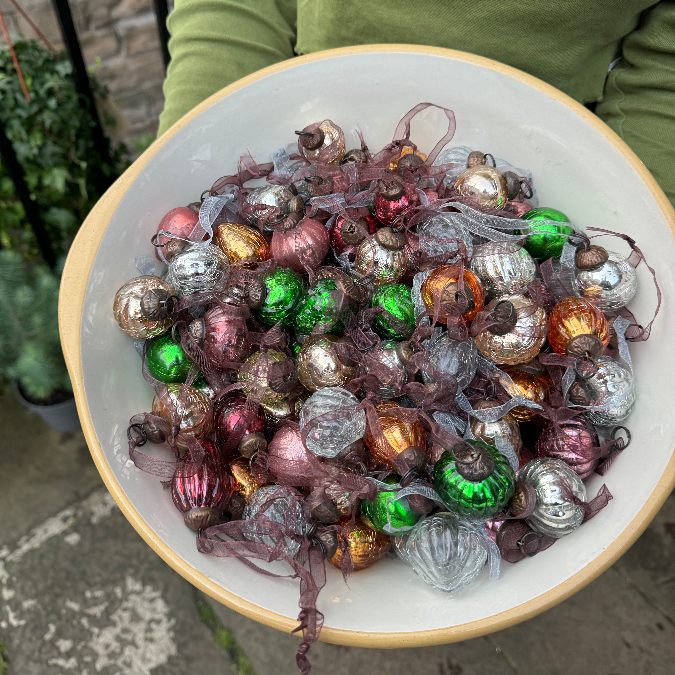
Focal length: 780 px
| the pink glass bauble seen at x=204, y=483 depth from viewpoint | 37 centimetres |
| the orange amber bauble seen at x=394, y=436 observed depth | 36 centimetres |
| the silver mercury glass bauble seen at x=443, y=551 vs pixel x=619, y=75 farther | Pixel x=619, y=75 |
